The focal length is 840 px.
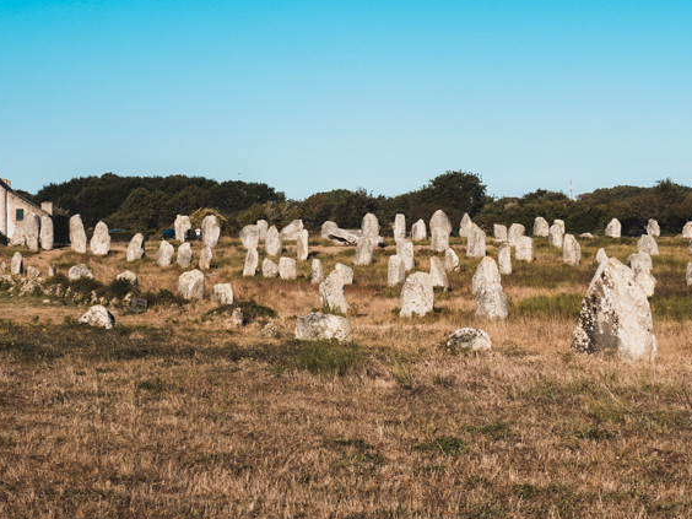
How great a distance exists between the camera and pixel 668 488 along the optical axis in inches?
256

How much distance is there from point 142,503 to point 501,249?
85.2 ft

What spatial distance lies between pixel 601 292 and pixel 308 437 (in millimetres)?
7258

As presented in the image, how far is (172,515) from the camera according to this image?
616 centimetres

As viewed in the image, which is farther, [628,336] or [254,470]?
[628,336]

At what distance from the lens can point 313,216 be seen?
218 feet

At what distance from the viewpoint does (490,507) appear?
6.20 meters

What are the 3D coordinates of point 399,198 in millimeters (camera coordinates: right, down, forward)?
(4551, -5175, 70811)

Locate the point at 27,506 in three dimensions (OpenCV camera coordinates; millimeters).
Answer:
(-2262, 1762, 6376)

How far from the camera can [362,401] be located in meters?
10.4

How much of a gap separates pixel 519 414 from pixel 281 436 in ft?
8.99

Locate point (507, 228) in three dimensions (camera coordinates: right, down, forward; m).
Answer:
(9.76, -1.84, 50.18)

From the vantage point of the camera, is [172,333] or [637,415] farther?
[172,333]

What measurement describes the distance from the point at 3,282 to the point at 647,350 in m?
24.8

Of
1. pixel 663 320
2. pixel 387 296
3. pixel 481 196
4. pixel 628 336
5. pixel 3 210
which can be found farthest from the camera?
pixel 481 196

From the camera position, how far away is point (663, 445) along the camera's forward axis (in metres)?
7.76

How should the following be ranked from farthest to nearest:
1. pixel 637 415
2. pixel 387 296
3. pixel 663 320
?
pixel 387 296 > pixel 663 320 > pixel 637 415

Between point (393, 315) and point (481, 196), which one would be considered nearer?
point (393, 315)

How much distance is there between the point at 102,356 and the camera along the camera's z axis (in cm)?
1454

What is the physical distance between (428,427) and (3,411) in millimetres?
4758

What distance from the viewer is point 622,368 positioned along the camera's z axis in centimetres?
1223

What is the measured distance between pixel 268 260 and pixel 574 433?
2469cm

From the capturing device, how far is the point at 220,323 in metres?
20.7
